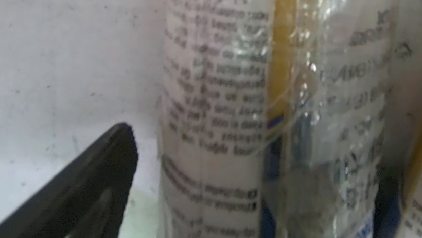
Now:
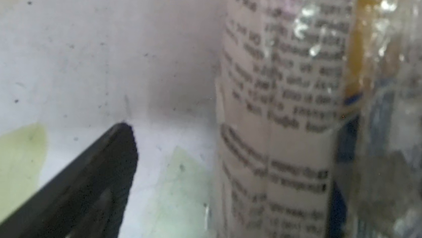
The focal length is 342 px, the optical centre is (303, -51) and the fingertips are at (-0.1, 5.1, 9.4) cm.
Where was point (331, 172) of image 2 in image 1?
[259, 190]
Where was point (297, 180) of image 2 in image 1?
[229, 201]
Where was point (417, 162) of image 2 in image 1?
[340, 174]
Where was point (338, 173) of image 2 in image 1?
[266, 191]
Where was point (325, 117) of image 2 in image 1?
[251, 140]
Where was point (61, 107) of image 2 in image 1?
[8, 152]
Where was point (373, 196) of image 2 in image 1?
[300, 209]
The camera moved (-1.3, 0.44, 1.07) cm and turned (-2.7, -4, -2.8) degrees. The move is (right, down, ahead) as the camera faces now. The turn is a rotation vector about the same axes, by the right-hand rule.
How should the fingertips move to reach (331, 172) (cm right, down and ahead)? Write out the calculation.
Same point in image 1: (259, 190)
Lens distortion: small
Without the rotation = (259, 190) rotated by (2.7, 4, 2.8) degrees = (273, 163)
Parallax in x = 273 - 331 = -58 px
Pixels from centre = 273 - 303 = -30 px
Depth = (focal length * move right - pixels from centre * move ahead) / parallax = (342 * (-1.3) - (-30) * 1.07) / (-58) = (-444.6 - (-32.1)) / (-58) = -412.5 / (-58) = 7.1 cm
Right of the camera ~ 0.6 cm
Down from the camera ~ 4.3 cm
Offset = (right, down, depth) - fingertips = (0.6, 4.3, 7.1) - (-0.1, 5.1, 9.4) = (0.7, -0.8, -2.3) cm
Between the fingers? maybe
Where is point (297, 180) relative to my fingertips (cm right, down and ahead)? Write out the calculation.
Same point in image 1: (229, 201)
Lens distortion: small
Without the rotation = (229, 201) rotated by (2.7, 4, 2.8) degrees = (244, 171)
Parallax in x = 244 - 297 = -53 px
Pixels from centre = 244 - 303 = -59 px
Depth = (focal length * move right - pixels from centre * move ahead) / parallax = (342 * (-1.3) - (-59) * 1.07) / (-53) = (-444.6 - (-63.13)) / (-53) = -381.47 / (-53) = 7.2 cm
Right of the camera ~ -0.1 cm
Down from the camera ~ 4.5 cm
Offset = (right, down, depth) - fingertips = (-0.1, 4.5, 7.2) - (-0.1, 5.1, 9.4) = (0.0, -0.6, -2.2) cm
Between the fingers? maybe
